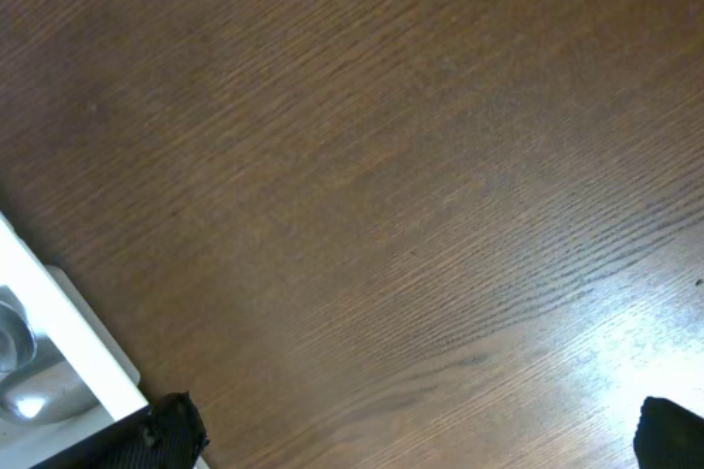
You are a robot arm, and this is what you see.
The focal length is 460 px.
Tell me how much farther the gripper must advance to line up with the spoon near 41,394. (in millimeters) 120
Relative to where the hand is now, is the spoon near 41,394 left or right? left
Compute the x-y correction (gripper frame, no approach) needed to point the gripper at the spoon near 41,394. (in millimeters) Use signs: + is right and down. [-204, 104]
